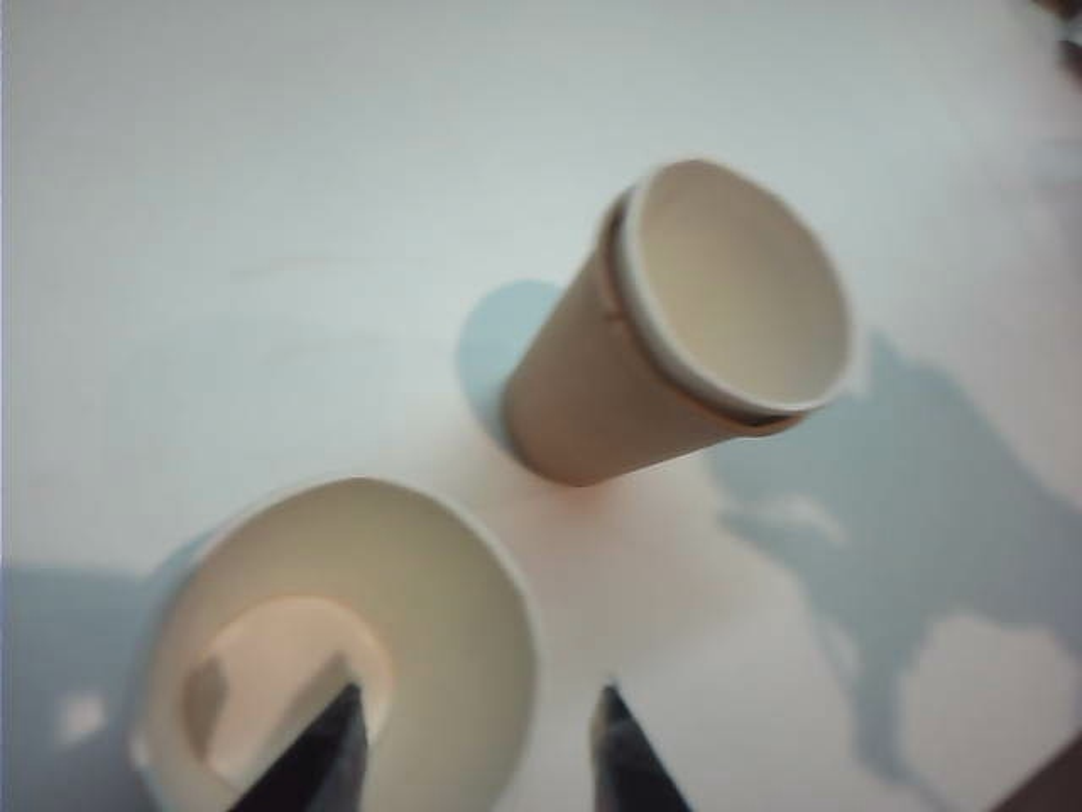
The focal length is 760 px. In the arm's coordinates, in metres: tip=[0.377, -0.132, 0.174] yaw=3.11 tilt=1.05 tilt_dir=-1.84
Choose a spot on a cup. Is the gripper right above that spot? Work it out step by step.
Cup: at (700, 330)
Going straight down, the gripper lands at: (317, 774)
Offset right in the picture ≈ 0.094 m
Offset up in the picture ≈ 0.134 m
Picture right, in the arm's axes = (cos(yaw), sin(yaw)) = (cos(3.11), sin(3.11)) = (-1.000, 0.032)
Picture up, in the arm's axes = (-sin(yaw), cos(yaw)) = (-0.032, -1.000)
Move = offset right * picture right + offset up * picture up = 0.094 * (-1.000, 0.032) + 0.134 * (-0.032, -1.000) = (-0.098, -0.131) m
Goal = tip + move = (0.377, -0.132) + (-0.098, -0.131) = (0.279, -0.263) m
Distance to move = sqrt((-0.098)^2 + (-0.131)^2) = 0.164 m
Lined up (within 0.02 m)? 0.164 >= 0.02, so no
